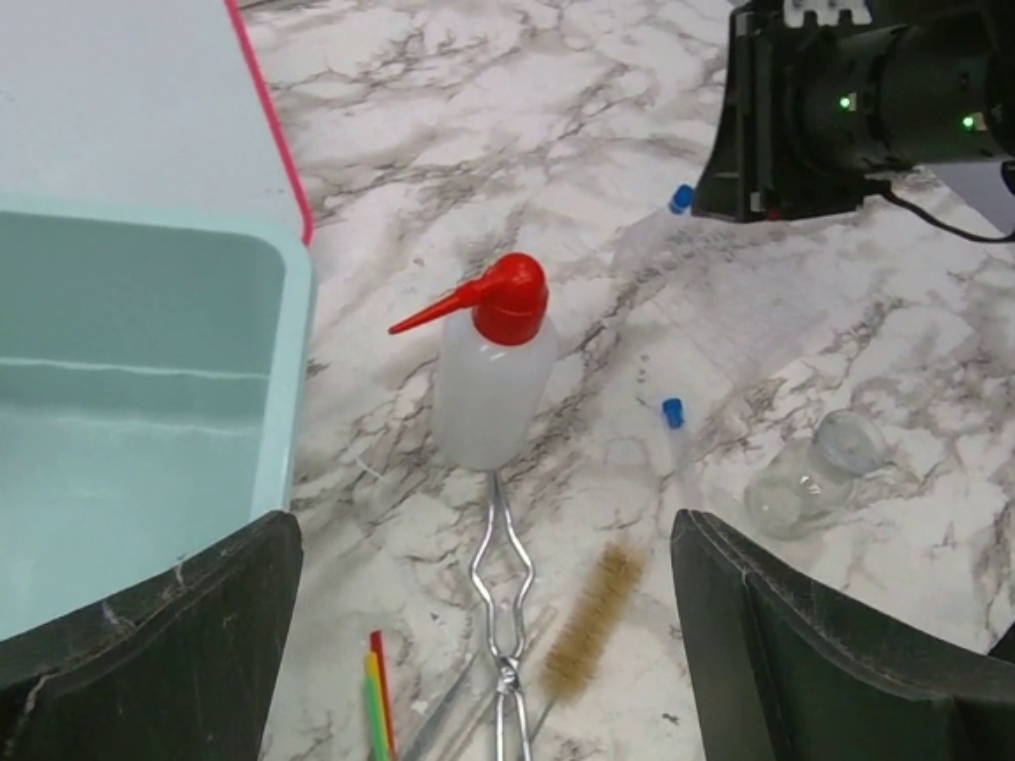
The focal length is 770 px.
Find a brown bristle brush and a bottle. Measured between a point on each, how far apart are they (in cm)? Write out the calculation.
Brown bristle brush: at (568, 670), depth ≈ 40.0 cm
Bottle: at (802, 485), depth ≈ 42.0 cm
Offset across the image ≈ 16.2 cm
Depth offset = 42.0 - 40.0 = 2.0 cm
Distance = sqrt(offset across the image^2 + depth offset^2) = sqrt(16.2^2 + 2.0^2) = 16.3 cm
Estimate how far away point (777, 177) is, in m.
0.357
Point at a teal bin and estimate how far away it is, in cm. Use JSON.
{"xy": [39, 353], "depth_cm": 38.1}
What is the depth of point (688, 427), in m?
0.493
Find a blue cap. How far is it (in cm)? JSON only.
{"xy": [672, 406], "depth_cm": 48.9}
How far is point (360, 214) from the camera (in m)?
0.532
